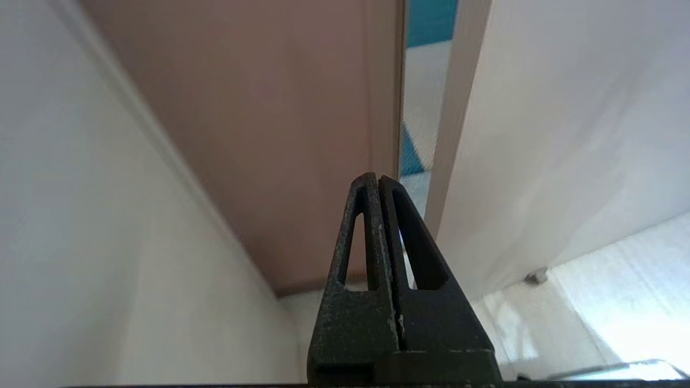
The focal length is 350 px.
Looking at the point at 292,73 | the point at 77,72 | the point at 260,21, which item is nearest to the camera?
the point at 77,72

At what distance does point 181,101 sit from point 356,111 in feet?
0.789

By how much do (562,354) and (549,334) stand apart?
47mm

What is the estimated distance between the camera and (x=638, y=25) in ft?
1.043

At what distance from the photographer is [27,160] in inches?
8.01

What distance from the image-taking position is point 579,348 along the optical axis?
0.813m

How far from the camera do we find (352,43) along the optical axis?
441 millimetres

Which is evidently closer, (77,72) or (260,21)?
(77,72)

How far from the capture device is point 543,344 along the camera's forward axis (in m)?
0.828

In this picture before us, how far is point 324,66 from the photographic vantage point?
1.499 ft

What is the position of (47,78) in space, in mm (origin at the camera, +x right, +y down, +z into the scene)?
(-195, -80, 231)

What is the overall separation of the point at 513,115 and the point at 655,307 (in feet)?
2.697

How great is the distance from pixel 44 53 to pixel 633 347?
112.2cm

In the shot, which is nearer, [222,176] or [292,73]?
[292,73]

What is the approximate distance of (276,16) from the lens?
39.3 centimetres

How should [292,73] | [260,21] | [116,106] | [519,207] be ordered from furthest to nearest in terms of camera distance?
[519,207]
[292,73]
[260,21]
[116,106]

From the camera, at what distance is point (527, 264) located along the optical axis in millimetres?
802

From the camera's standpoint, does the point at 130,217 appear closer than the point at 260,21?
Yes

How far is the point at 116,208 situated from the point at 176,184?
0.397ft

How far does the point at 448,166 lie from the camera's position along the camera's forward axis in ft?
1.336

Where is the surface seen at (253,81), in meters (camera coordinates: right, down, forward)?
(-0.115, -0.151, 0.449)

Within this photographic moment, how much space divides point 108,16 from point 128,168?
0.173m

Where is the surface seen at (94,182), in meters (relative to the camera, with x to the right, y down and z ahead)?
(-0.182, -0.012, 0.256)
